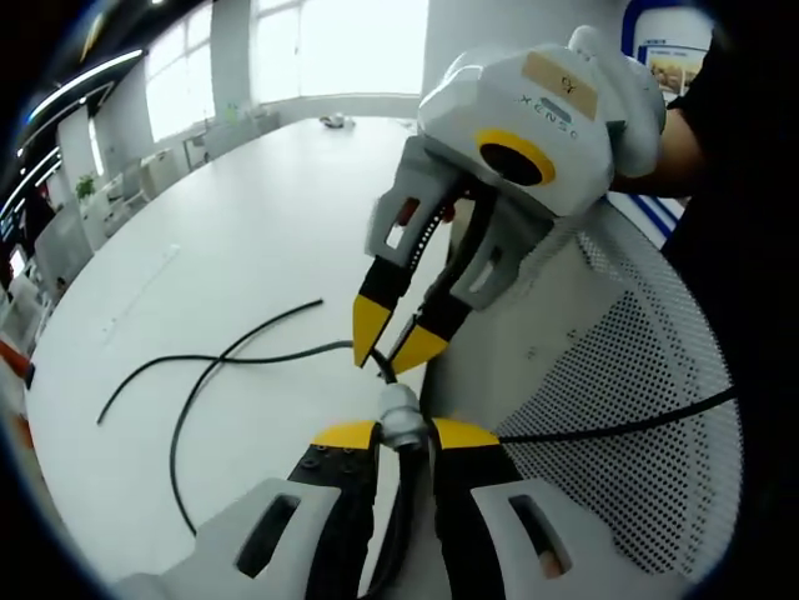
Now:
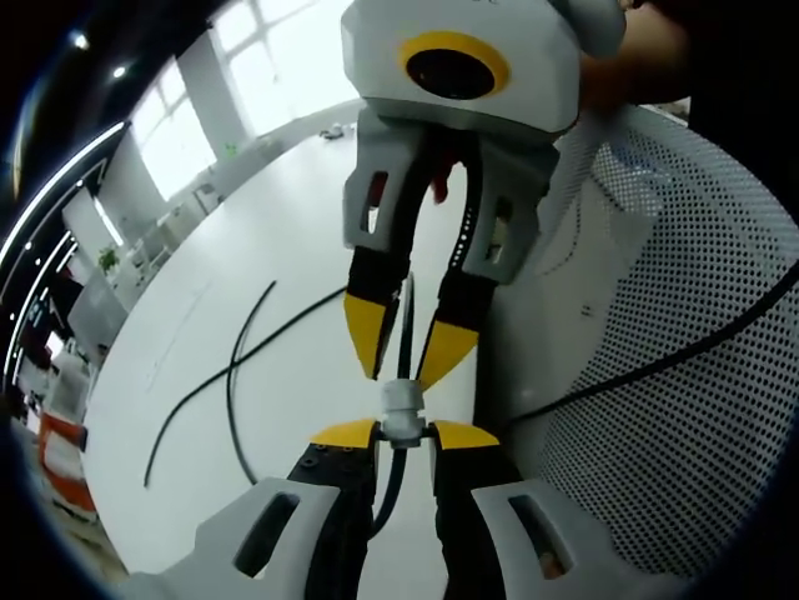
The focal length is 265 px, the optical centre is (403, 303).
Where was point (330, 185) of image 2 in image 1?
[320, 175]
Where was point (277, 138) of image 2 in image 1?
[277, 110]
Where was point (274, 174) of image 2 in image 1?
[268, 147]
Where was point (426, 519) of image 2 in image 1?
hidden
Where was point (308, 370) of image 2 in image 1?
[269, 359]
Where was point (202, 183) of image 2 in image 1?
[195, 134]
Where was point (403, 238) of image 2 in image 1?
moved
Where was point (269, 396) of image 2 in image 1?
[227, 376]
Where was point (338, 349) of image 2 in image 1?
[300, 345]
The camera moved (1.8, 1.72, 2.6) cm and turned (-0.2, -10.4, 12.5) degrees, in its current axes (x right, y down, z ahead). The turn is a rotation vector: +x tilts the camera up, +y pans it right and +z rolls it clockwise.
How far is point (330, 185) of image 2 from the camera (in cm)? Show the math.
In image 1: (320, 175)
Lens distortion: too large to triangulate
Depth: about 65.6 cm
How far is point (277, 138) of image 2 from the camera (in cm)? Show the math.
In image 1: (277, 110)
Lens distortion: too large to triangulate
Depth: about 190.1 cm
